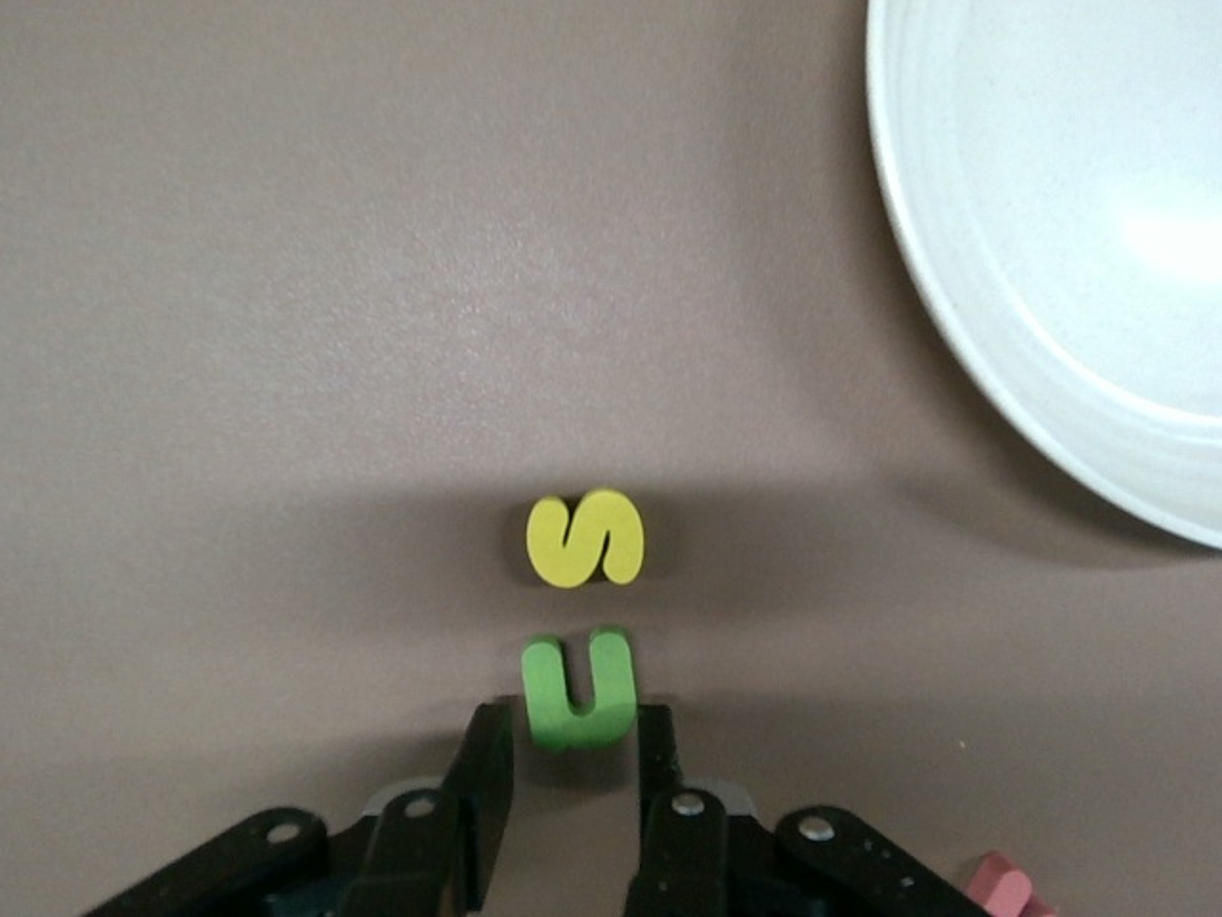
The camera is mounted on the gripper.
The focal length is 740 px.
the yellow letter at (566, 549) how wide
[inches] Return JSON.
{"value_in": 0.7}

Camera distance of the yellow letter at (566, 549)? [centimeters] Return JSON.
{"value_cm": 15.5}

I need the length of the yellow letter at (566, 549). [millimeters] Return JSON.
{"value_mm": 24}

